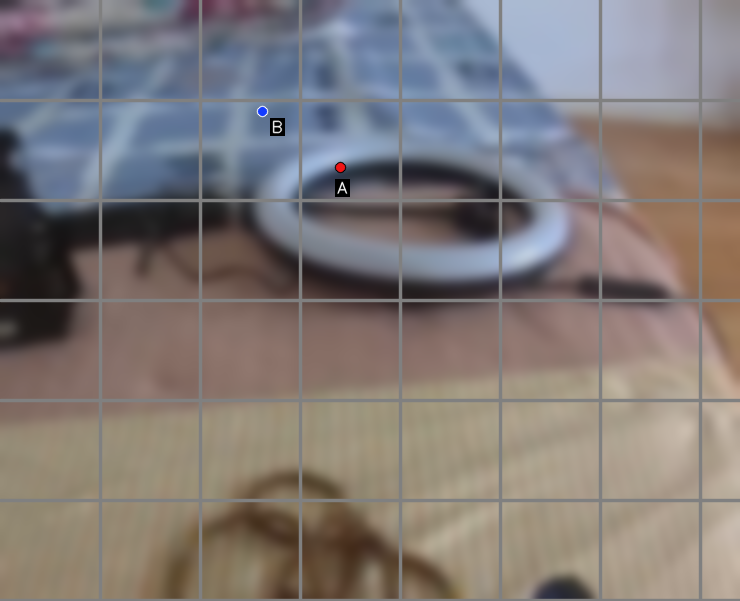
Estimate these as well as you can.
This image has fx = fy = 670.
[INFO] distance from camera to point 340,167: 60.6 cm
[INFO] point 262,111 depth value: 82.4 cm
